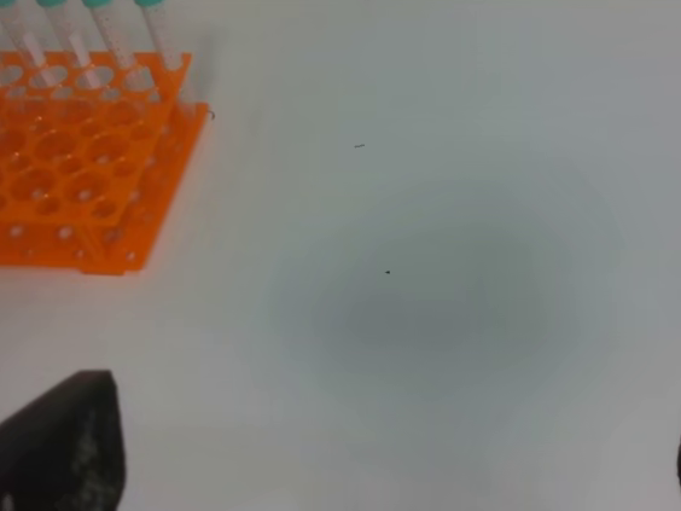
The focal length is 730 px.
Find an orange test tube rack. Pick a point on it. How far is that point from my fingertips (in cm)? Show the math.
Where the fingertips would meet: at (402, 422), depth ≈ 12.0 cm
Orange test tube rack: at (88, 163), depth ≈ 48.4 cm
Ahead = object depth - fingertip depth = 48.4 - 12.0 = 36.4 cm
Right of the fingertips ≈ -19.3 cm
Down from the fingertips ≈ -7.8 cm
Total distance = √(ahead² + right² + down²) = √(36.4² + (-19.3)² + (-7.8)²) = 41.9 cm
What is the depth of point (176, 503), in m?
0.381
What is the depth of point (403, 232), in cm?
50.0
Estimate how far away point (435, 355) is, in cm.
43.2
